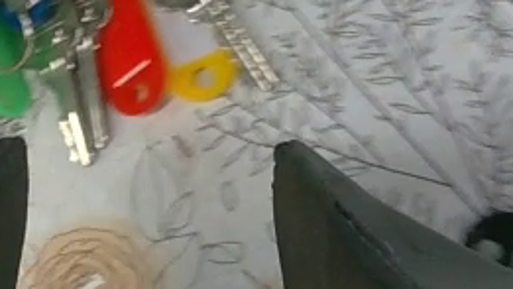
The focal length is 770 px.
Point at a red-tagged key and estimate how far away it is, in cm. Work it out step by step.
Pixel: (130, 54)
Edges: (101, 39), (155, 33)
Size in pixels = √((155 - 101)² + (39 - 33)²) = 54 px
Real size ≈ 1.6 cm
Depth = focal length · real size / size in pixels = 770 · 1.6 / 54 = 22.8 cm
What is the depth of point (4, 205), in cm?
12.4
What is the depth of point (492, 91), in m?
0.191
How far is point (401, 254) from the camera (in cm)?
8.9
